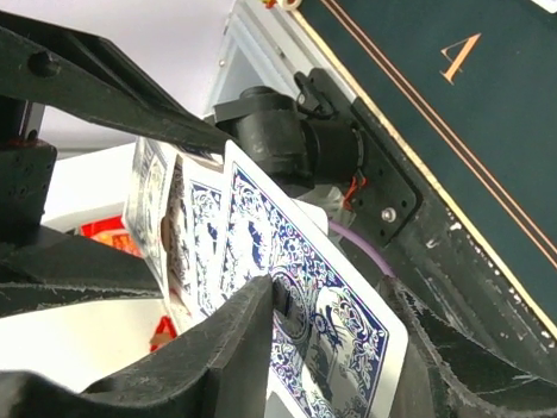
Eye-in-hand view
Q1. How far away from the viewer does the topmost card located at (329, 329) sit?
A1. roughly 12.5 centimeters

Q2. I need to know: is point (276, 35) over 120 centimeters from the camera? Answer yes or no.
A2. no

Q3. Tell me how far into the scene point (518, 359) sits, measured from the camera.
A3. roughly 37.9 centimeters

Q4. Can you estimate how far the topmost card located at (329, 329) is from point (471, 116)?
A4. roughly 32.7 centimeters

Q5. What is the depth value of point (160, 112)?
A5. roughly 20.3 centimeters

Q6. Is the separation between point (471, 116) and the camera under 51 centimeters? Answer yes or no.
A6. yes

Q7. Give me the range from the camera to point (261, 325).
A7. roughly 10.4 centimeters

